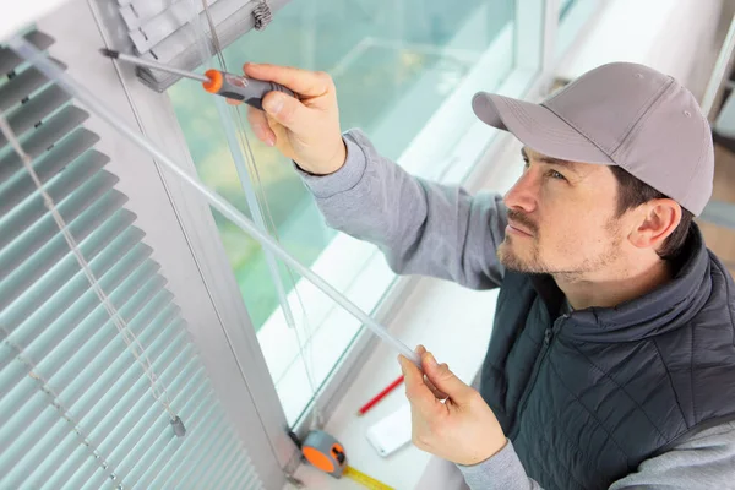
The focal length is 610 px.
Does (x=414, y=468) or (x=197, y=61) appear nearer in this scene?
(x=197, y=61)

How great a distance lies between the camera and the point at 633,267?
2.93ft

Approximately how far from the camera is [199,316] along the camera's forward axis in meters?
0.69

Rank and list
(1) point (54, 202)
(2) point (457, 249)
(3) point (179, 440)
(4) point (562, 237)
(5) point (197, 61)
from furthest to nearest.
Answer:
(2) point (457, 249) > (4) point (562, 237) > (3) point (179, 440) > (5) point (197, 61) > (1) point (54, 202)

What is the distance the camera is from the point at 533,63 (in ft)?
5.50

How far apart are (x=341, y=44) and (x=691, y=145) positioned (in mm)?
874

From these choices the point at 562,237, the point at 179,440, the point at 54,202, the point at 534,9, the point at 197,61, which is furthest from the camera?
the point at 534,9

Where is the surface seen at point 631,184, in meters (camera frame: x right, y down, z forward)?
(0.35, -0.08, 0.81)

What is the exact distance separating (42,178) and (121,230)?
0.10 meters

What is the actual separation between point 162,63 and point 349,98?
944 mm

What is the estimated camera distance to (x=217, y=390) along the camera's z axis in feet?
2.50

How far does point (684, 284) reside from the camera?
2.69 ft

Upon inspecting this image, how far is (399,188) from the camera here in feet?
3.05

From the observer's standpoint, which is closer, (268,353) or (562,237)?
(562,237)

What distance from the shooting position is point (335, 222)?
87 centimetres

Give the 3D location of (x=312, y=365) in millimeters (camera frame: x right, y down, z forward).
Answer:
(-96, 214, 1087)

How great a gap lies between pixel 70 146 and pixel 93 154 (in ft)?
0.08

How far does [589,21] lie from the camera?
75.2 inches

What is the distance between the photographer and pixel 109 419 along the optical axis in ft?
1.98

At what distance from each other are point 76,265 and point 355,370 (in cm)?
73

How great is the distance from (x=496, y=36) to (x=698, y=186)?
108 cm

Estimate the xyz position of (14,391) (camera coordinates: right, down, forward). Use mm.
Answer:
(-284, 118, 494)

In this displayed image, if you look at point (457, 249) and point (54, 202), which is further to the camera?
point (457, 249)
